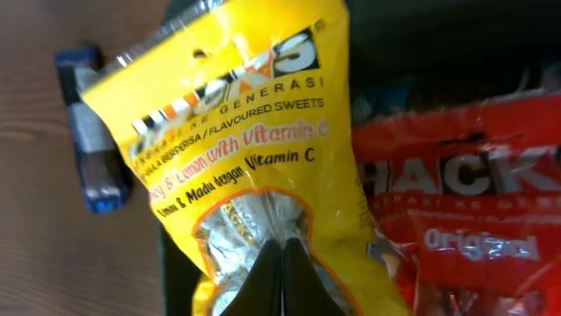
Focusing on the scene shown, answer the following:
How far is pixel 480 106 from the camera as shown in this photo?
0.355 ft

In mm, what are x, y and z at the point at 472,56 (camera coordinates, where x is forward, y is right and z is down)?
(117, 81, -41)

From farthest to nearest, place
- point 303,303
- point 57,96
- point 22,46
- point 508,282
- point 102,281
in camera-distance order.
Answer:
point 22,46 > point 57,96 > point 102,281 > point 508,282 > point 303,303

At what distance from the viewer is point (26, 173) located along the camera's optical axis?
11.90 inches

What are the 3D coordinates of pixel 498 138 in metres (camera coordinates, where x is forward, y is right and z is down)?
(0.106, 0.083, -0.007)

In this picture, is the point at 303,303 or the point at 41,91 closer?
the point at 303,303

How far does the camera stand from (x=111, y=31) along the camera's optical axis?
25.3 centimetres

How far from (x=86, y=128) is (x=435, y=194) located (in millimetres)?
246

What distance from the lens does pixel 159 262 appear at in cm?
23.5

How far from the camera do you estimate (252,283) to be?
0.068m

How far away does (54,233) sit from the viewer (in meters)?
0.286

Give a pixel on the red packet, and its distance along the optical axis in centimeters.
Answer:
(465, 202), 10.6 centimeters

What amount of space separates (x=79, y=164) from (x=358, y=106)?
21.7 cm

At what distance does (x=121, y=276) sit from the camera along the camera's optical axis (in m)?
0.252

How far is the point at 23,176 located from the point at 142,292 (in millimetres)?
195

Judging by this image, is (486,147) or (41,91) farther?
(41,91)

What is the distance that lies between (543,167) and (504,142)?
14 mm

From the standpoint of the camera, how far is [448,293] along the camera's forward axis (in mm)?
101
